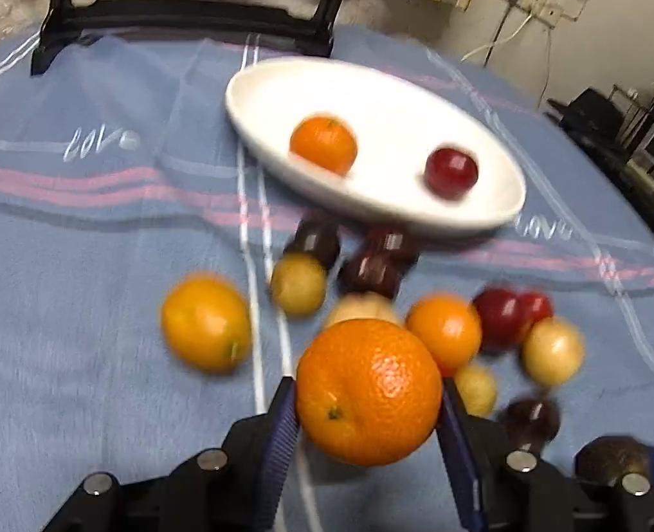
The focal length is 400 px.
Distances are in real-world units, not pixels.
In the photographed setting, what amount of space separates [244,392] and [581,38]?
1562mm

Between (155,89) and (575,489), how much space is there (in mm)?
379

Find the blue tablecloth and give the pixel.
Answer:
(11, 339)

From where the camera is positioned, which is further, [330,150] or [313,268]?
[330,150]

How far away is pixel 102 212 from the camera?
19.9 centimetres

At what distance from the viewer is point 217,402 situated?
0.150 metres

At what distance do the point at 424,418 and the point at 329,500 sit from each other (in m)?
0.063

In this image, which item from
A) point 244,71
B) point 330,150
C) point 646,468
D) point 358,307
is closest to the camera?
point 646,468

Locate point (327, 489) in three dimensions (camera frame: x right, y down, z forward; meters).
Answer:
(-0.001, 0.086, 0.134)

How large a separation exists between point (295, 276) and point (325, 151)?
0.097 metres

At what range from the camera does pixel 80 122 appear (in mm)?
250

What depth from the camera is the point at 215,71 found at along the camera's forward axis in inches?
14.26

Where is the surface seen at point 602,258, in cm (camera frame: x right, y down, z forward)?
(26.0, -1.0, 30.9)

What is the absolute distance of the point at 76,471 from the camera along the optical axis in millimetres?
111

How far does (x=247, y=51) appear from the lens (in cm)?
43.0

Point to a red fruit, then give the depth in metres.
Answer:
(451, 170), 0.271 metres

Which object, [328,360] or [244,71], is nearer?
[328,360]

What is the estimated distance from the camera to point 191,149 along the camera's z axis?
0.263 m

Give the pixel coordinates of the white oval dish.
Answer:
(468,211)

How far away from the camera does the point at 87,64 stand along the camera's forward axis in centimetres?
32.4
